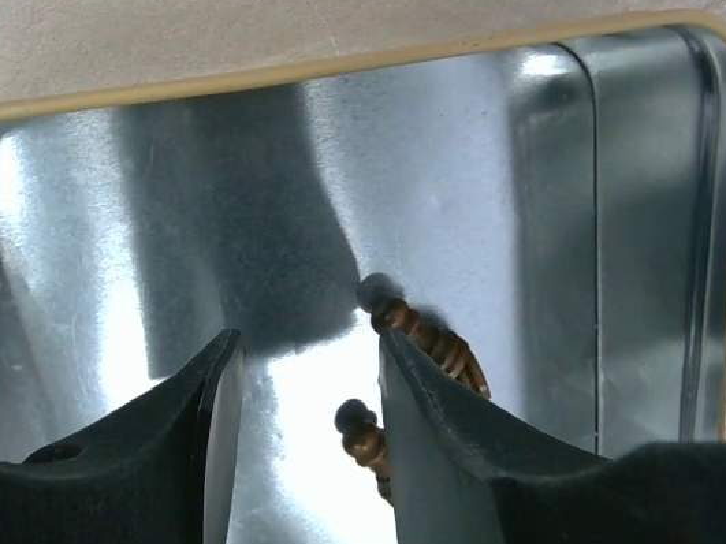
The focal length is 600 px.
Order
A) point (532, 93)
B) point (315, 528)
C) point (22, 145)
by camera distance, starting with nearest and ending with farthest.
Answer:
point (22, 145), point (532, 93), point (315, 528)

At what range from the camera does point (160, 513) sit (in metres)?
0.069

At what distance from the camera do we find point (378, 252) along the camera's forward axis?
6.50 inches

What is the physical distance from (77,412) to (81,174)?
0.214 feet

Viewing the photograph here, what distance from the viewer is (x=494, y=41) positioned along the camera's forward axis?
0.106 meters

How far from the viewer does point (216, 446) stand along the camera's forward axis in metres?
0.104

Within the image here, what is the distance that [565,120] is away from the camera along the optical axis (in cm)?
16.7

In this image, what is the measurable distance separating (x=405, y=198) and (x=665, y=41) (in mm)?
68

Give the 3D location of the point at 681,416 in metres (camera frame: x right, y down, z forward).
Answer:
(0.079, 0.036, 0.153)

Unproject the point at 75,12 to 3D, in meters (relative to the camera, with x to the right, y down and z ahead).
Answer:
(-0.068, -0.061, 0.135)

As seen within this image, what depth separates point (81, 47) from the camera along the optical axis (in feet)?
0.449

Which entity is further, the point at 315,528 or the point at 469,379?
the point at 315,528

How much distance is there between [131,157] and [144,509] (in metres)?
0.102

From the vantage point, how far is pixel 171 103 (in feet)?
0.464

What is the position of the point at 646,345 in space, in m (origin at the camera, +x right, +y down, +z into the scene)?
(0.075, 0.020, 0.164)

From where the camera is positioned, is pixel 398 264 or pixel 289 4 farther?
pixel 398 264

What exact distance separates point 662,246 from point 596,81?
48 millimetres

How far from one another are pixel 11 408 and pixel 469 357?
0.125m

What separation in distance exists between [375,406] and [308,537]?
0.163ft

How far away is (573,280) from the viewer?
0.181 metres

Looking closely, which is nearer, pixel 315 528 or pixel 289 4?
pixel 289 4

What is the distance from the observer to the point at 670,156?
14.2cm

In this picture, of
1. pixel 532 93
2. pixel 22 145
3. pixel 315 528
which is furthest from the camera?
pixel 315 528
